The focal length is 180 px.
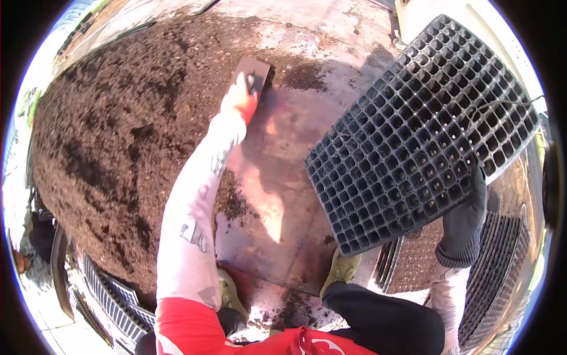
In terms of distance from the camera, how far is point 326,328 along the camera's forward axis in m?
0.529

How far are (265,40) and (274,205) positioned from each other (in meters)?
0.607

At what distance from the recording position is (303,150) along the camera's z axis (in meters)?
0.526

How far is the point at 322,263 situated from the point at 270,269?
0.168 metres

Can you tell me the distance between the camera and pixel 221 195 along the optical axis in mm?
521

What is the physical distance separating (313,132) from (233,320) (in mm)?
625

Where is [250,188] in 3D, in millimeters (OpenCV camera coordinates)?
(-90, 1, 535)

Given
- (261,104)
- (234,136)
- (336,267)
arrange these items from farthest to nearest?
1. (261,104)
2. (336,267)
3. (234,136)

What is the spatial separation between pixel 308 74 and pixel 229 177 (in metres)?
0.420

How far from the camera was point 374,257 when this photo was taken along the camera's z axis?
1.733 feet

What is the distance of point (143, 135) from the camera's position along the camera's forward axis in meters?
0.433

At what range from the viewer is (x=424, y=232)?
0.413 metres

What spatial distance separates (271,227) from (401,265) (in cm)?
42.3

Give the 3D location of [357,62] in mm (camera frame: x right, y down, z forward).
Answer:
(288, -466, 509)

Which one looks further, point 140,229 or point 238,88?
point 140,229

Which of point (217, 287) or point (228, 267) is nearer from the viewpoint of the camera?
point (217, 287)

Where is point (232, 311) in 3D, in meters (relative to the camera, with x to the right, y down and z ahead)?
(-0.151, 0.391, 0.463)

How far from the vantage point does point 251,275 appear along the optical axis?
54.1 centimetres

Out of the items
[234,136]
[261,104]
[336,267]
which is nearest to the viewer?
[234,136]

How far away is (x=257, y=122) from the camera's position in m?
0.534

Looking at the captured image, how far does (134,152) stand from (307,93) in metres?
0.576

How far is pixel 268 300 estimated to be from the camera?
0.540m

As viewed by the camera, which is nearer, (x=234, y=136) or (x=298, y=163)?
(x=234, y=136)
